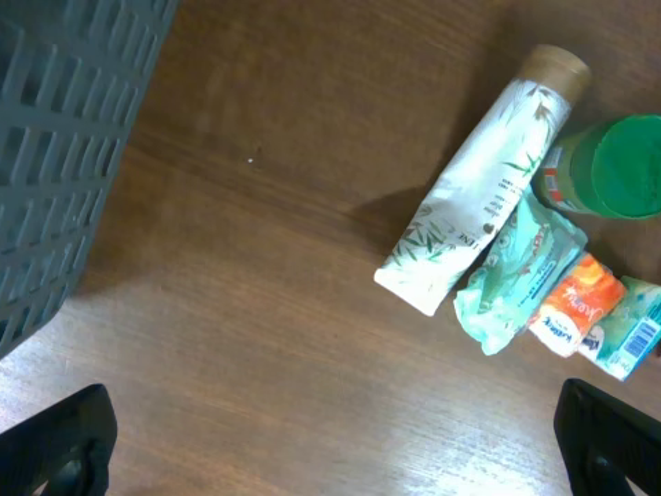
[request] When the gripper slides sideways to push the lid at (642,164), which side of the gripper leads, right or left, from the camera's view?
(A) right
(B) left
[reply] (A)
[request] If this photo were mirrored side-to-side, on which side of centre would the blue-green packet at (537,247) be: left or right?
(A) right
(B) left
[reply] (B)
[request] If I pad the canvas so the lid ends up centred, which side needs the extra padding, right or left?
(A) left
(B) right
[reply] (B)
